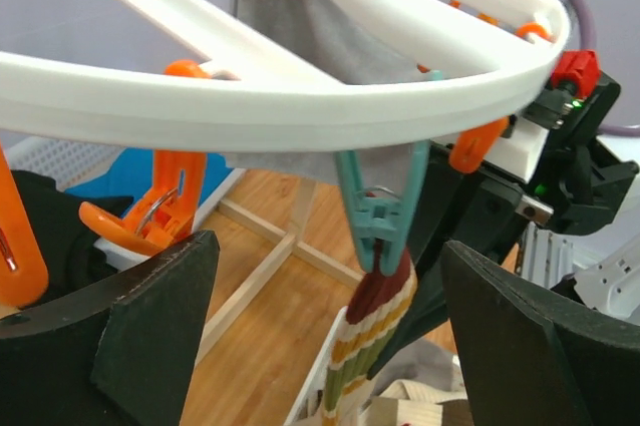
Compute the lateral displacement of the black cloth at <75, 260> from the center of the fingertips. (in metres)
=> left 0.280
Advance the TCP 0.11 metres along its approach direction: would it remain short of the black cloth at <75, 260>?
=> Yes
